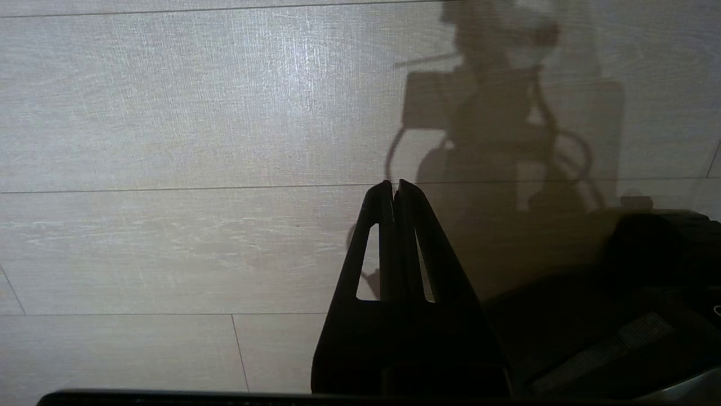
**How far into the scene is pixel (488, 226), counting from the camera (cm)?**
46.6 cm

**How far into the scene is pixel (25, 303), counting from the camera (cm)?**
54.1 cm

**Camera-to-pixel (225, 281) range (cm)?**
51.1 cm

